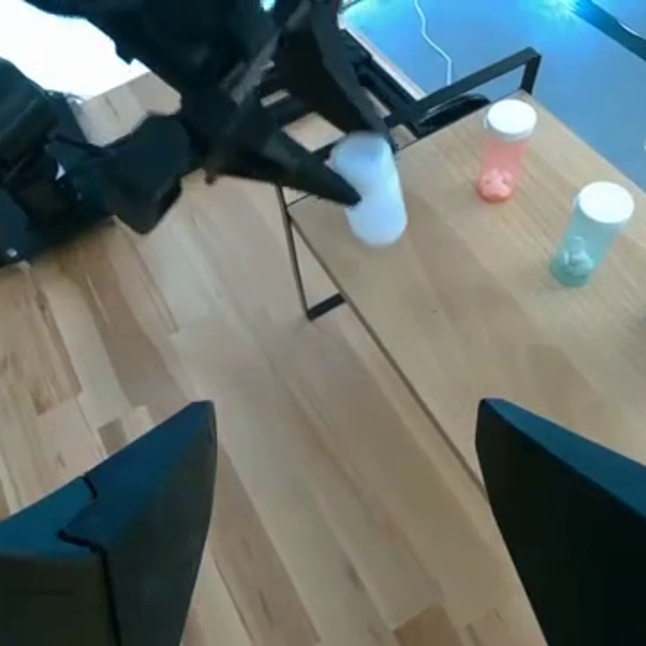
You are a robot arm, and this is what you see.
Input: What up/down adjustment of the end effector, in its own frame, centers it on the bottle? Report lengths in cm. Format: JSON Use signs: + is up.
Output: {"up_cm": 1.5}
Input: Quick one: lateral offset from the jaws to the bottle? Report lengths in cm. Format: JSON Use signs: + is right.
Output: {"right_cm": 2.5}
Input: How far past the fingertips, in the pointing direction, is the bottle? Report lengths in cm. Format: JSON
Output: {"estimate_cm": 21.5}
